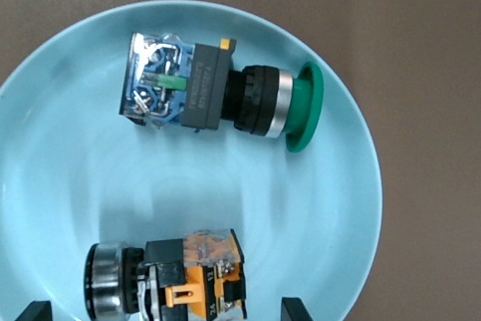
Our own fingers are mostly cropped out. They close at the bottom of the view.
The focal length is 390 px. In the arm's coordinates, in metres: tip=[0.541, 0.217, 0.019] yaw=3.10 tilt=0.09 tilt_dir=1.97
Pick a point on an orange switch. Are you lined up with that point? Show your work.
Orange switch: pixel (170, 282)
Spot straight below the gripper: (169, 306)
Offset right in the image ≈ 0.001 m
Offset up in the image ≈ 0.014 m
Image right, in the arm's axes = (cos(yaw), sin(yaw)) = (cos(3.10), sin(3.10)) = (-0.999, 0.042)
Image up, in the arm's axes = (-sin(yaw), cos(yaw)) = (-0.042, -0.999)
Move = offset right × image right + offset up × image up = 0.001 × (-0.999, 0.042) + 0.014 × (-0.042, -0.999) = (-0.002, -0.014) m
New position = tip + move = (0.541, 0.217) + (-0.002, -0.014) = (0.539, 0.203) m
Distance to move = √((-0.002)² + (-0.014)²) = 0.014 m
Lined up (within 0.02 m)? 0.014 < 0.02, so yes
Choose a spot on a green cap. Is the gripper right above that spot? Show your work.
Green cap: pixel (304, 109)
Spot straight below the gripper: (169, 306)
Offset right in the image ≈ 0.057 m
Offset up in the image ≈ 0.082 m
Image right, in the arm's axes = (cos(yaw), sin(yaw)) = (cos(3.10), sin(3.10)) = (-0.999, 0.042)
Image up, in the arm's axes = (-sin(yaw), cos(yaw)) = (-0.042, -0.999)
Move = offset right × image right + offset up × image up = 0.057 × (-0.999, 0.042) + 0.082 × (-0.042, -0.999) = (-0.060, -0.080) m
New position = tip + move = (0.541, 0.217) + (-0.060, -0.080) = (0.481, 0.137) m
Distance to move = √((-0.060)² + (-0.080)²) = 0.100 m
Lined up (within 0.02 m)? 0.100 ≥ 0.02, so no
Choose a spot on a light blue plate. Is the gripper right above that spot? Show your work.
Light blue plate: pixel (51, 177)
Spot straight below the gripper: (169, 306)
Offset right in the image ≈ -0.054 m
Offset up in the image ≈ 0.052 m
Image right, in the arm's axes = (cos(yaw), sin(yaw)) = (cos(3.10), sin(3.10)) = (-0.999, 0.042)
Image up, in the arm's axes = (-sin(yaw), cos(yaw)) = (-0.042, -0.999)
Move = offset right × image right + offset up × image up = -0.054 × (-0.999, 0.042) + 0.052 × (-0.042, -0.999) = (0.052, -0.054) m
New position = tip + move = (0.541, 0.217) + (0.052, -0.054) = (0.593, 0.163) m
Distance to move = √(0.052² + (-0.054)²) = 0.075 m
Lined up (within 0.02 m)? 0.075 ≥ 0.02, so no
